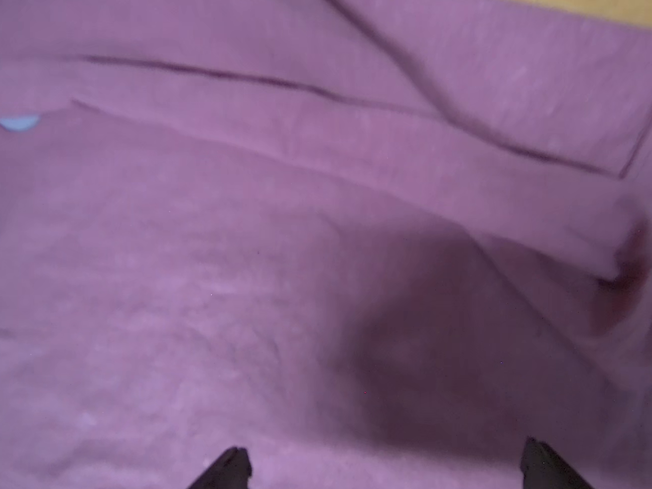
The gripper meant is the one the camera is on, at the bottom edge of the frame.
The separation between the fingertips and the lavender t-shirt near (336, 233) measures 85 mm.
